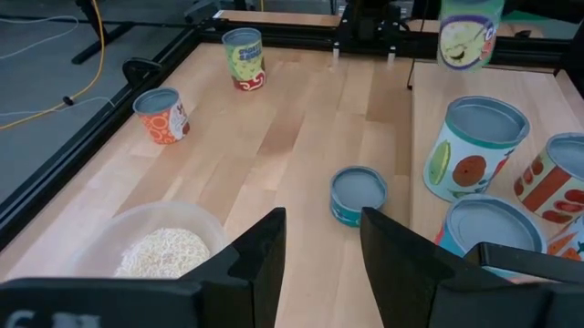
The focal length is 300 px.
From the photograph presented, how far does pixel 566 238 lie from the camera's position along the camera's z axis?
22.8 centimetres

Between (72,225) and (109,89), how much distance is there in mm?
2097

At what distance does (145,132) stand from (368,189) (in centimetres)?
35.3

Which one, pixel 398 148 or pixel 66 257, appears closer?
pixel 66 257

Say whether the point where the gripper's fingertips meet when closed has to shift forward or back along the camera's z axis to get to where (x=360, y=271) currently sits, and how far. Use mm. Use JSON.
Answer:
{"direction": "forward", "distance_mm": 193}

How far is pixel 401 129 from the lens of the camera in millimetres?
437

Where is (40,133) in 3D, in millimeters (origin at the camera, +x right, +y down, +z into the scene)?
(-1551, -203, 1783)

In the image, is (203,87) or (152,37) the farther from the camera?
(152,37)

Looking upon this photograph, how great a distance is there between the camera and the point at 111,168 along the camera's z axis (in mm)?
416

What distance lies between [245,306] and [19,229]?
43.9 centimetres

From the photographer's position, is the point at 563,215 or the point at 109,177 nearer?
the point at 563,215

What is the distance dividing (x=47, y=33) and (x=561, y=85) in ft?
12.313

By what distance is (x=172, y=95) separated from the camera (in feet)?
1.409

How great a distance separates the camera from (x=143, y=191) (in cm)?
38.7

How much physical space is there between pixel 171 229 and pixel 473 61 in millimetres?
407

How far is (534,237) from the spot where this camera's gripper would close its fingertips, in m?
0.195

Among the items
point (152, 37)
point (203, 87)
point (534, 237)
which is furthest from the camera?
point (152, 37)

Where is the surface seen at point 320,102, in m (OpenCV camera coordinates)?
(0.043, -0.107, 0.493)

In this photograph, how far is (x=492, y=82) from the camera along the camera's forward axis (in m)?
0.432

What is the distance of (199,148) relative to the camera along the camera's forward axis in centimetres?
43.6

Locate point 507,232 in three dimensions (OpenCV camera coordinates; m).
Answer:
(0.161, 0.050, 0.221)

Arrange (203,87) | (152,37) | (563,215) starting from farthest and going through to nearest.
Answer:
(152,37), (203,87), (563,215)

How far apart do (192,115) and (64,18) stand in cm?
353.6

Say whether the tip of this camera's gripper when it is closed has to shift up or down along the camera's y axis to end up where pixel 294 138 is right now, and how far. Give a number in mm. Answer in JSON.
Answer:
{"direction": "up", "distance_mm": 60}

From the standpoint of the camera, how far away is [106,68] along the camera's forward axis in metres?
2.263

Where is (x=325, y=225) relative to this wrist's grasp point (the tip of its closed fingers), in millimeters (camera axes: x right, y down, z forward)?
(25, 49, 230)

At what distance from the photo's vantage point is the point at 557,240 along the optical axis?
238 millimetres
